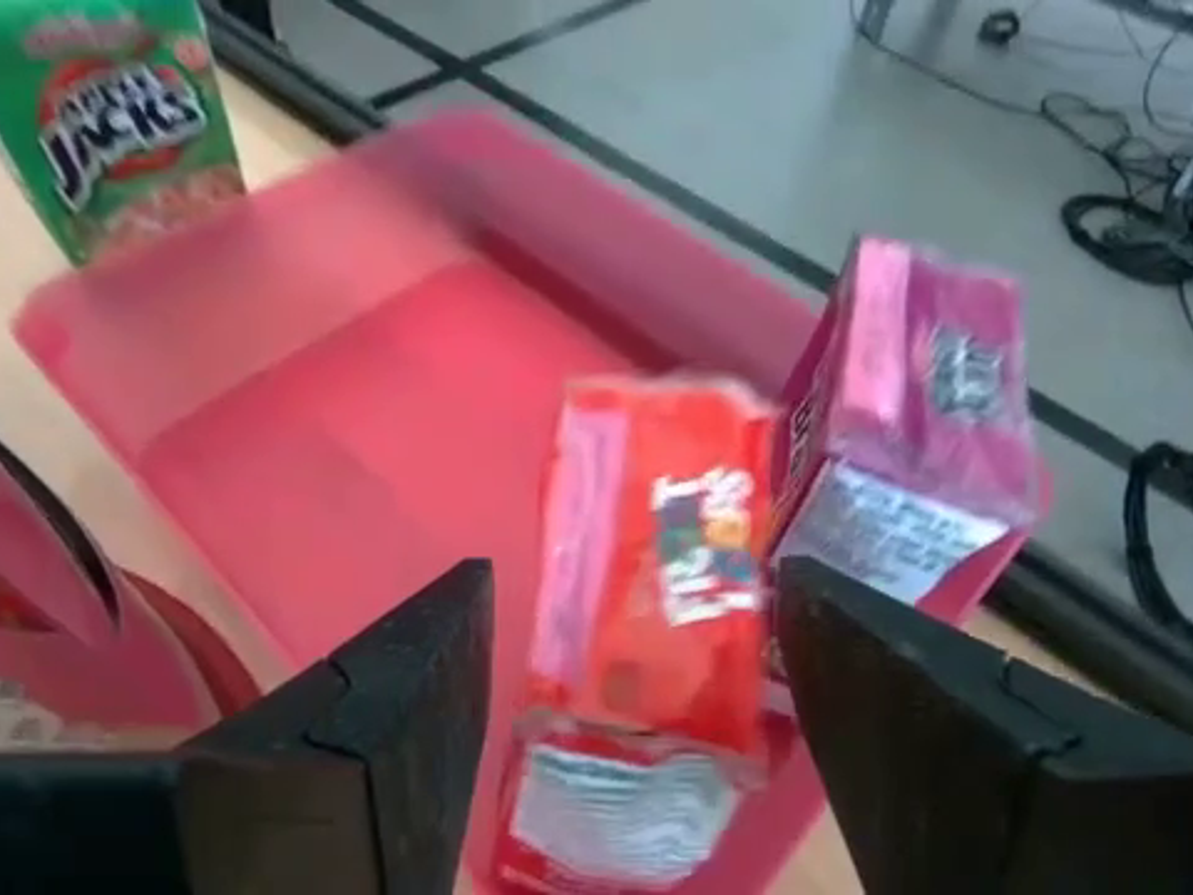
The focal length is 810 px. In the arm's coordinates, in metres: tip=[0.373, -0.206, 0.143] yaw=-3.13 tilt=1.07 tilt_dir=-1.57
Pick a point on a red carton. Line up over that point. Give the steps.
Red carton: at (644, 620)
Where the gripper would land: (623, 645)
Gap right in the picture ~ 0.003 m
Gap up in the picture ~ 0.004 m
Picture right, in the arm's axes = (cos(yaw), sin(yaw)) = (cos(-3.13), sin(-3.13)) = (-1.000, -0.012)
Picture up, in the arm's axes = (-sin(yaw), cos(yaw)) = (0.012, -1.000)
Move = gap right * picture right + gap up * picture up = 0.003 * (-1.000, -0.012) + 0.004 * (0.012, -1.000) = (-0.003, -0.004) m
Goal = tip + move = (0.373, -0.206) + (-0.003, -0.004) = (0.370, -0.210) m
Length of the move = sqrt((-0.003)**2 + (-0.004)**2) = 0.005 m
Lined up before moving (within 0.02 m)? 0.005 < 0.02, so yes
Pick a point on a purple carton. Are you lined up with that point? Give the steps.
Purple carton: at (905, 426)
Where the gripper would land: (623, 645)
Gap right in the picture ~ 0.055 m
Gap up in the picture ~ 0.044 m
Picture right, in the arm's axes = (cos(yaw), sin(yaw)) = (cos(-3.13), sin(-3.13)) = (-1.000, -0.012)
Picture up, in the arm's axes = (-sin(yaw), cos(yaw)) = (0.012, -1.000)
Move = gap right * picture right + gap up * picture up = 0.055 * (-1.000, -0.012) + 0.044 * (0.012, -1.000) = (-0.054, -0.045) m
Goal = tip + move = (0.373, -0.206) + (-0.054, -0.045) = (0.319, -0.251) m
Length of the move = sqrt((-0.054)**2 + (-0.045)**2) = 0.070 m
Lined up (within 0.02 m)? 0.070 >= 0.02, so no
